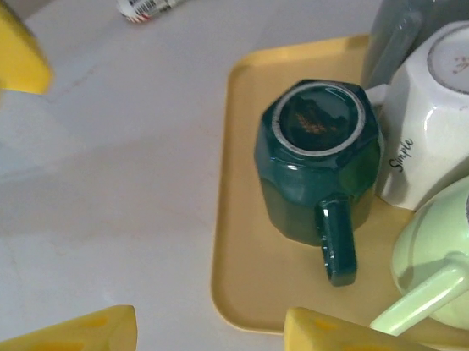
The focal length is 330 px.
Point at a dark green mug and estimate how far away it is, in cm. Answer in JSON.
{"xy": [317, 156], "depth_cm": 17.0}
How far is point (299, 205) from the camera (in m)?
0.197
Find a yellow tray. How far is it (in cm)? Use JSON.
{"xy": [250, 279], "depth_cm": 26.7}
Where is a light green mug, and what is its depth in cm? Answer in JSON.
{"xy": [436, 262], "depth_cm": 16.5}
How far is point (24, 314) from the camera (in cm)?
32.2
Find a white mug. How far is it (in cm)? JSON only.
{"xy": [436, 110], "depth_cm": 16.9}
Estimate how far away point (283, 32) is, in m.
0.355
